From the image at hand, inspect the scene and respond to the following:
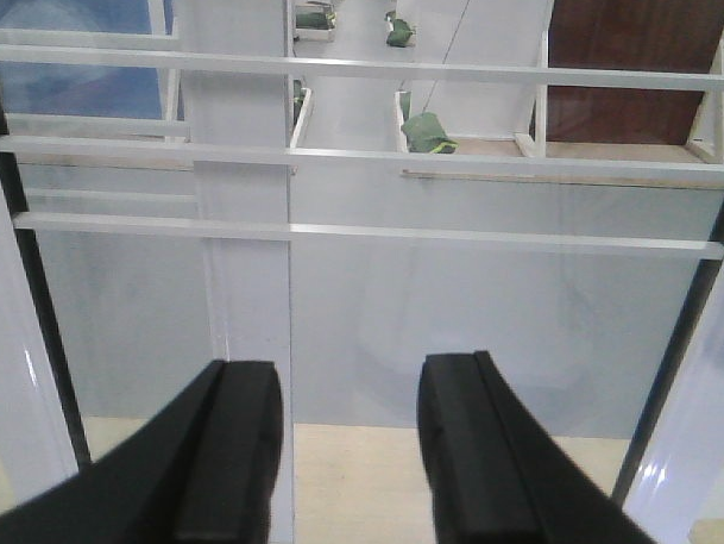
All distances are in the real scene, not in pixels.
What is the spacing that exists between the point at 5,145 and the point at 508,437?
19.29 inches

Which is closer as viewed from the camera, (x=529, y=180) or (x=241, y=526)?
(x=241, y=526)

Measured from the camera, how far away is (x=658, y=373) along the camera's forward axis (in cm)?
56.3

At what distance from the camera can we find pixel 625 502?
667mm

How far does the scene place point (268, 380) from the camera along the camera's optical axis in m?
0.104

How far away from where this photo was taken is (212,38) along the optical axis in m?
0.445

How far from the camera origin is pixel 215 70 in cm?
45.1

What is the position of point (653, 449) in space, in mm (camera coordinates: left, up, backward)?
(-288, -175, -603)

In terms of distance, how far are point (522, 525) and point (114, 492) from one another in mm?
49

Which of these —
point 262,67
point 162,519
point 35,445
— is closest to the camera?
point 162,519

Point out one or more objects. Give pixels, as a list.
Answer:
- transparent door (496, 329)

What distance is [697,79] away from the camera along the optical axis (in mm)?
462

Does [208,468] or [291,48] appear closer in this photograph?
[208,468]

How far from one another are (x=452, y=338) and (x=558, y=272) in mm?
105

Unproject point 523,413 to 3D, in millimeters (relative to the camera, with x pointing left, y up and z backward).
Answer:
(-26, -23, -97)

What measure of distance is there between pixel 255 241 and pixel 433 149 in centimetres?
16.7

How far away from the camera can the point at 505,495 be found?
77mm

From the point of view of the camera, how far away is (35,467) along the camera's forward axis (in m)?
0.655
